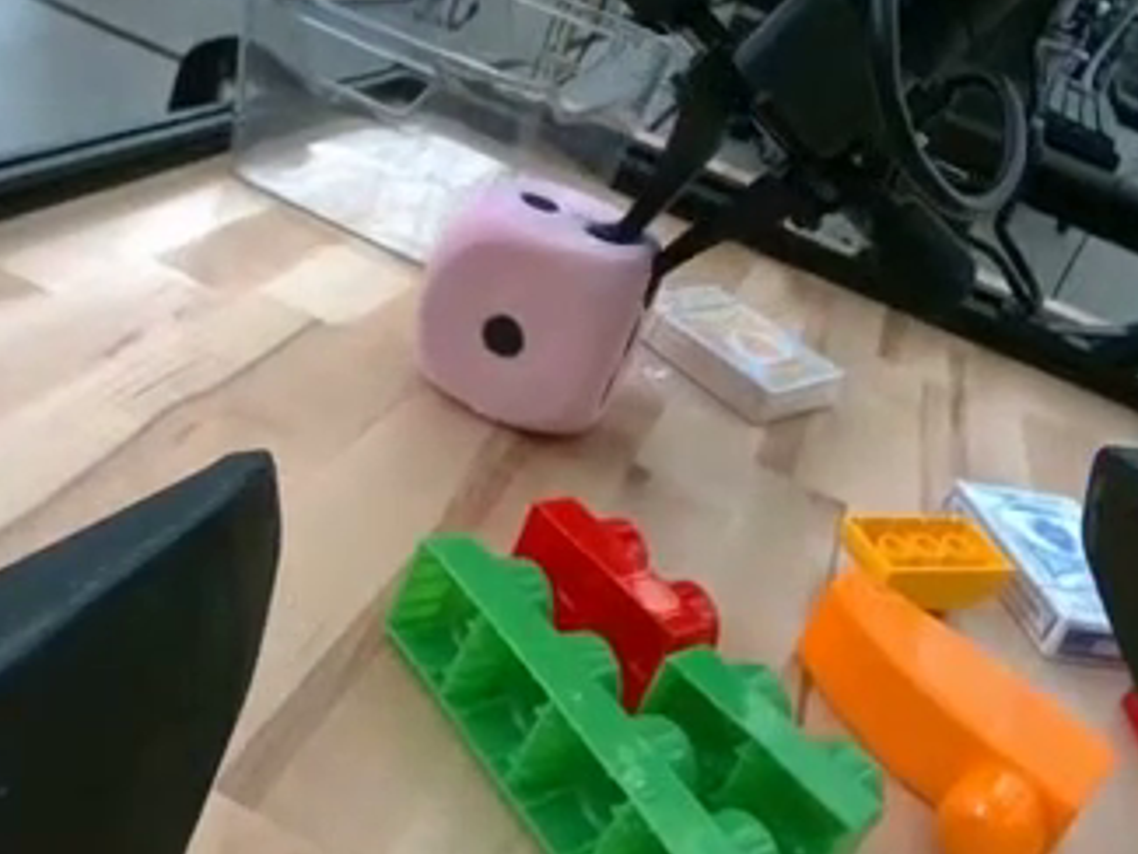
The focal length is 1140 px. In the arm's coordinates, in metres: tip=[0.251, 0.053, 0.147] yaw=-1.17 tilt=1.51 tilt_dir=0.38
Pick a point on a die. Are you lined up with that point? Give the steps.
Die: pixel (533, 309)
Spot straight below the gripper: below the image
Offset right in the image ≈ 0.005 m
Offset up in the image ≈ 0.297 m
Image right, in the arm's axes = (cos(yaw), sin(yaw)) = (cos(-1.17), sin(-1.17)) = (0.390, -0.921)
Image up, in the arm's axes = (-sin(yaw), cos(yaw)) = (0.921, 0.390)
Move = offset right × image right + offset up × image up = 0.005 × (0.390, -0.921) + 0.297 × (0.921, 0.390) = (0.275, 0.111) m
Goal = tip + move = (0.251, 0.053) + (0.275, 0.111) = (0.526, 0.164) m
Distance to move = √(0.275² + 0.111²) = 0.297 m
Lined up (within 0.02 m)? 0.297 ≥ 0.02, so no
